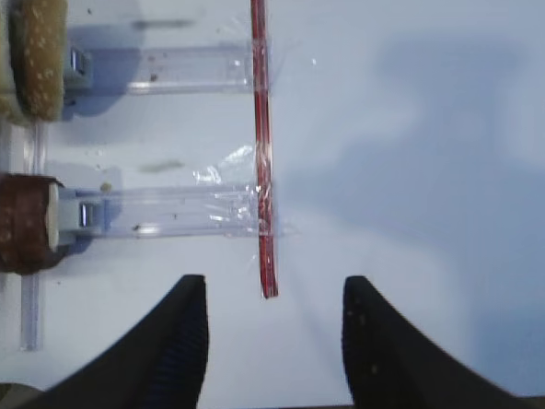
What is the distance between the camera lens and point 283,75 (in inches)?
13.12

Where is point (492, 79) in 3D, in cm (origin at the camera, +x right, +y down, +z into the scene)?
(16.5, -9.3, 33.3)

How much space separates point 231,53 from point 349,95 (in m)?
0.094

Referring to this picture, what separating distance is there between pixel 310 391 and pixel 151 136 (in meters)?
0.214

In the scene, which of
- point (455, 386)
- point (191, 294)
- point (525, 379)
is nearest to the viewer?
point (455, 386)

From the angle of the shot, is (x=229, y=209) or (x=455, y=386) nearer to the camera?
(x=455, y=386)

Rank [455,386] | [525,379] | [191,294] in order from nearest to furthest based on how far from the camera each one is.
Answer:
[455,386] → [191,294] → [525,379]

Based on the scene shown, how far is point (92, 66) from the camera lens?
329 millimetres

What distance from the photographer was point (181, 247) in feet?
1.068

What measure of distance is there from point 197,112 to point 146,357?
27.1 cm

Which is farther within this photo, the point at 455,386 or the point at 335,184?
the point at 335,184

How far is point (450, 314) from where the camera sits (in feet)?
1.061

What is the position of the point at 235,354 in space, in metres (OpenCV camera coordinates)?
(-0.026, 0.105, 0.321)

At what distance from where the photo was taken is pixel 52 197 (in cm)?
27.4

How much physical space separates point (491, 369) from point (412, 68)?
0.731 feet

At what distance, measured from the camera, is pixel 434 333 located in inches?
12.71

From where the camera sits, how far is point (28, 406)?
66 mm

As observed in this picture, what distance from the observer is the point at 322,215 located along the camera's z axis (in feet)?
1.074

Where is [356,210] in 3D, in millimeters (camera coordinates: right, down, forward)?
(61, 4, 327)

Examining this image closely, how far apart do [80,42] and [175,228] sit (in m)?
0.156

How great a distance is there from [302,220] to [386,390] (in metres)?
0.247

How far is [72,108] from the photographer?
331 millimetres
